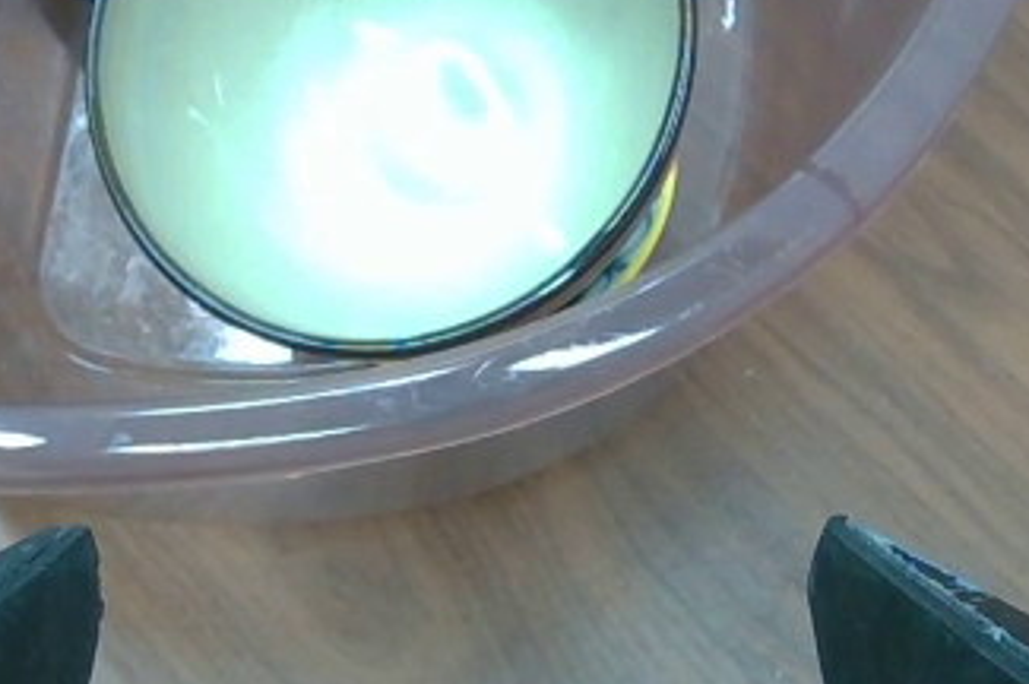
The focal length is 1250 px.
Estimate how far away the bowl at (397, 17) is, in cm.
26.8
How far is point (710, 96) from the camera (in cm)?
39.1
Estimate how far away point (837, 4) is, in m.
0.373
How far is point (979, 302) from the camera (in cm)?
37.0
